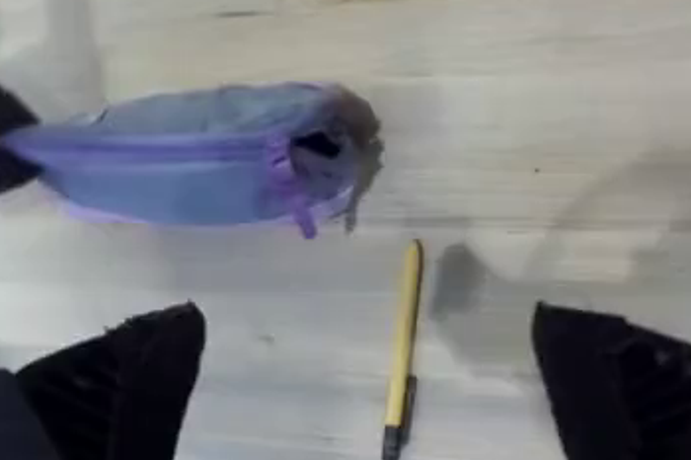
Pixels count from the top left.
### Say the depth of the bag at pixel <237, 153>. (in cm) Round it. Say it as you would aloud.
Thirty-seven centimetres.

### How far should the jaws open to grab the bag at pixel <237, 153>? (in cm) Round it. Say it as you would aloud.
Seven centimetres.

### how far between the pen at pixel <399, 409> and the bag at pixel <237, 153>
(in cm) Round it. Say it as you would aloud.
Eighteen centimetres.

